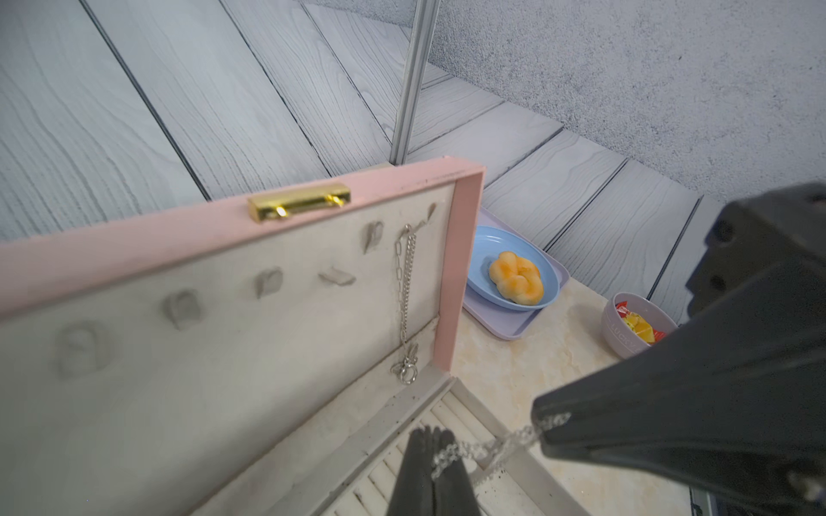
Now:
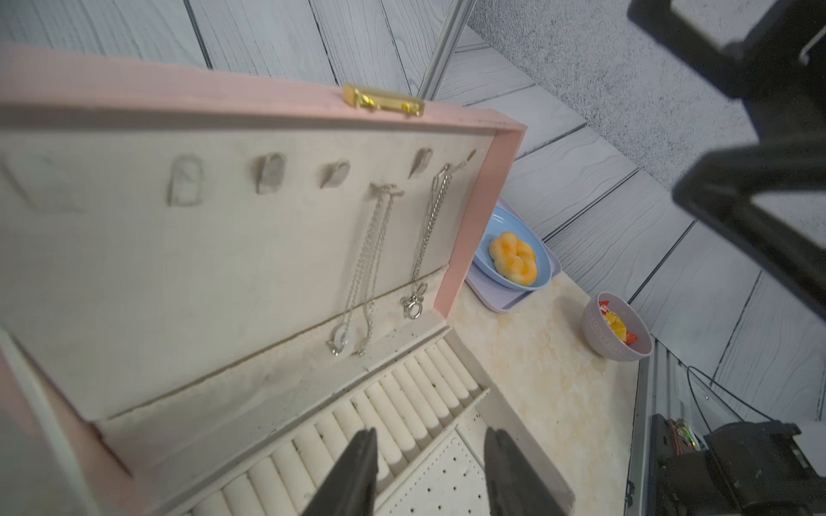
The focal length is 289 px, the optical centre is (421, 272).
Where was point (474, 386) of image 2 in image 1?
[491, 440]
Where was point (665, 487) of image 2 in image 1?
[736, 506]
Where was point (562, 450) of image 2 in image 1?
[608, 484]
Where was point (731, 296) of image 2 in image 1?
hidden
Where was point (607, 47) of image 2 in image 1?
[567, 51]
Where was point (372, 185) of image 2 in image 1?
[320, 275]
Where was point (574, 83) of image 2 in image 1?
[542, 92]
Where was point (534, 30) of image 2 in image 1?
[492, 52]
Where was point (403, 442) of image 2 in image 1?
out of view
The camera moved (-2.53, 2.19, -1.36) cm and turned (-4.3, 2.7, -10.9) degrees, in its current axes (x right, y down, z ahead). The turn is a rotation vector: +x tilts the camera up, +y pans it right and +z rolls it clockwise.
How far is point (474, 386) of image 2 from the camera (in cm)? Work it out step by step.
Same point in image 1: (491, 440)
Lens distortion: small, but non-square pixels can throw off triangulation
Depth ≈ 26.2 cm
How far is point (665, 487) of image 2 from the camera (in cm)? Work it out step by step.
Same point in image 1: (736, 506)
Lens distortion: small, but non-square pixels can throw off triangulation
Depth ≈ 36.7 cm
